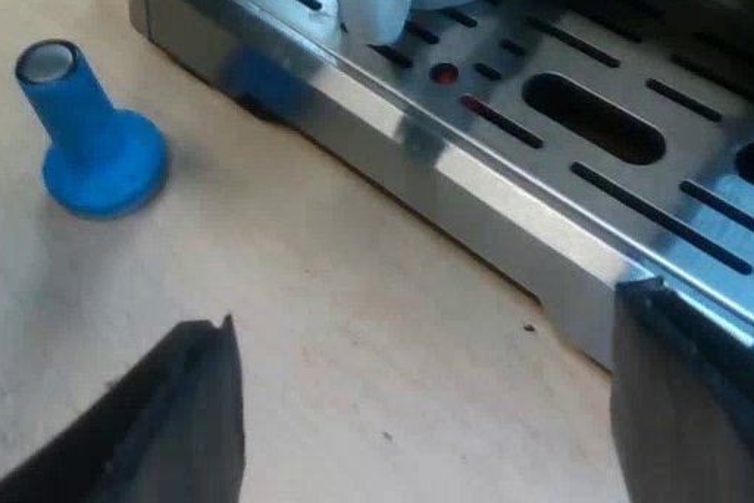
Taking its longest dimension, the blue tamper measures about 7.4 cm.
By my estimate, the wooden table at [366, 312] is 34.1 cm from the camera.
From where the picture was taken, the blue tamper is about 35.4 cm away.
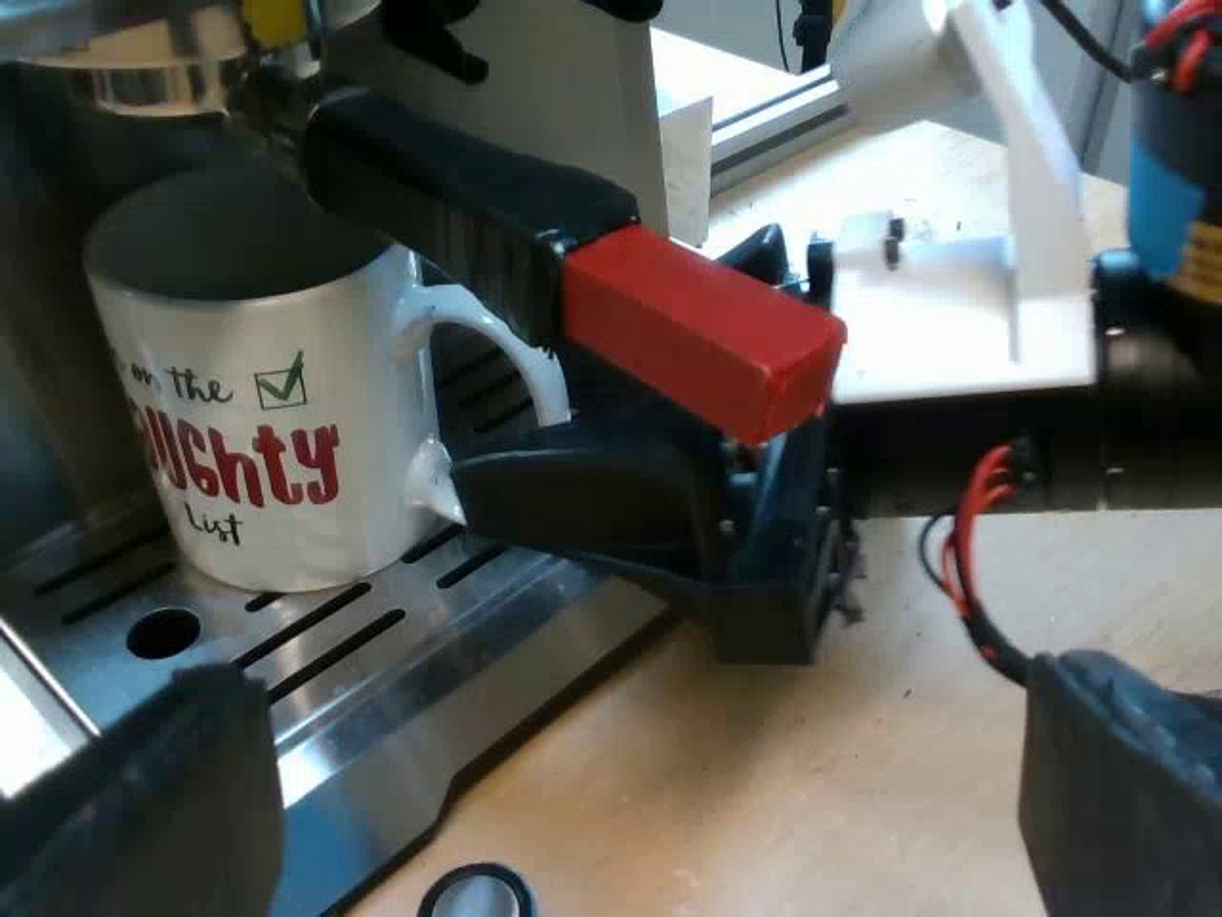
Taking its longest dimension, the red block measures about 4.9 cm.
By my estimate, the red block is 17.8 cm from the camera.
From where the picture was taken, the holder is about 20.4 cm away.
